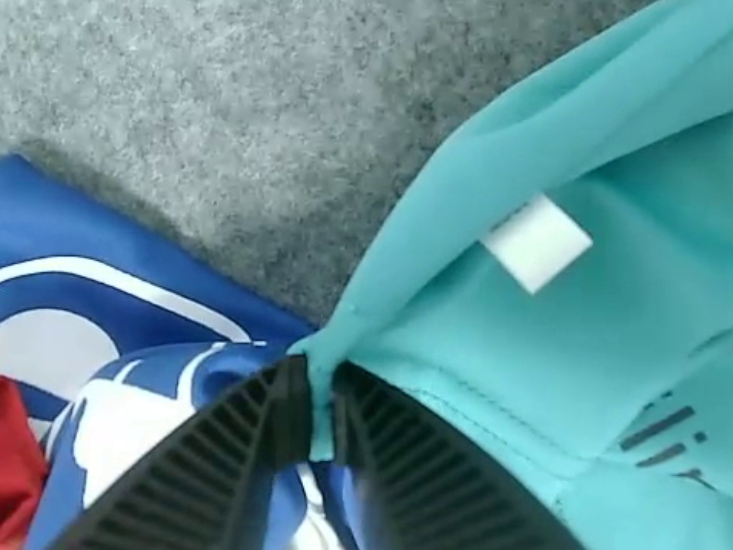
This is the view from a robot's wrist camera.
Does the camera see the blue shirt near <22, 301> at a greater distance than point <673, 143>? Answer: Yes
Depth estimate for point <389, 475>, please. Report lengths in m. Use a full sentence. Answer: The distance from the camera to point <389, 475> comes out to 0.100 m.
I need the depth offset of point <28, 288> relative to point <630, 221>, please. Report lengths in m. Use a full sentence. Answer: Point <28, 288> is farther from the camera than point <630, 221> by 0.039 m.
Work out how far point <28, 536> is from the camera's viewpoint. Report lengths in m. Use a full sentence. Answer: The distance from the camera to point <28, 536> is 0.132 m.
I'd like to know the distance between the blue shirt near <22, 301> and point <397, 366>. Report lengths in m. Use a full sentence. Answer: In the real scene, the blue shirt near <22, 301> and point <397, 366> are separated by 0.107 m, point to point.
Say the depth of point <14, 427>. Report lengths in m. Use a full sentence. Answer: From the lens, point <14, 427> is about 0.160 m away.
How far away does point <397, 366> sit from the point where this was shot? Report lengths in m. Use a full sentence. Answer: Point <397, 366> appears at a camera distance of 0.147 m.
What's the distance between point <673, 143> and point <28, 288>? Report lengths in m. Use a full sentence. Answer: Point <28, 288> lies at a distance from point <673, 143> of about 0.165 m.
